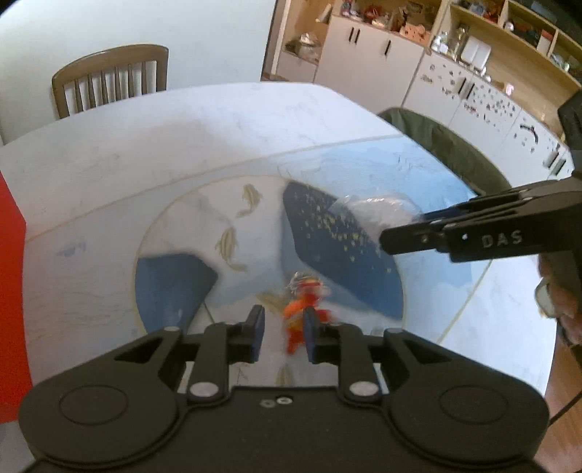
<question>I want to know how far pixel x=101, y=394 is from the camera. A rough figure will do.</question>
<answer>Roughly 2 in.</answer>
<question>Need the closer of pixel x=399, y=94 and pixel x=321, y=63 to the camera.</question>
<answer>Pixel x=399, y=94.</answer>
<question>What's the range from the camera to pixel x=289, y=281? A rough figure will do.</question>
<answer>Roughly 9 in.</answer>
